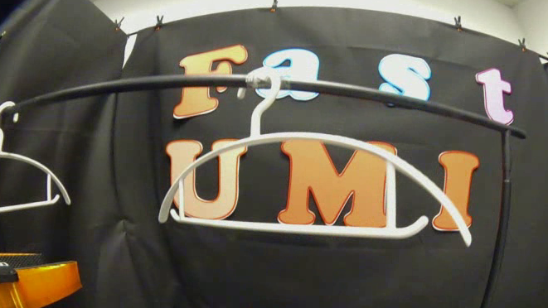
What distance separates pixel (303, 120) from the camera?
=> 894 mm
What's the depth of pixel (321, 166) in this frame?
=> 826 mm
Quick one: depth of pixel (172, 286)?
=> 869 mm
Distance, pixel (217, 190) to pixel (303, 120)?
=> 398 mm
